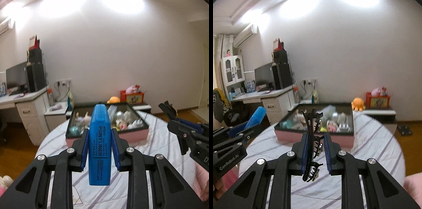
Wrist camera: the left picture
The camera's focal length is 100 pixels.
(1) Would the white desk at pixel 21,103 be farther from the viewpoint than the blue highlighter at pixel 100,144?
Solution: Yes
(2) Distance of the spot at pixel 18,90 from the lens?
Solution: Roughly 111.2 centimeters
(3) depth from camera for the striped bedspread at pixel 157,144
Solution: Roughly 28.4 centimeters
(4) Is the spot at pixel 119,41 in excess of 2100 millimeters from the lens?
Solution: No
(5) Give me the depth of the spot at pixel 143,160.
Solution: Roughly 6.4 centimeters
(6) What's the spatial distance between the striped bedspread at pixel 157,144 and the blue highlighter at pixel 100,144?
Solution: Roughly 28.0 centimeters
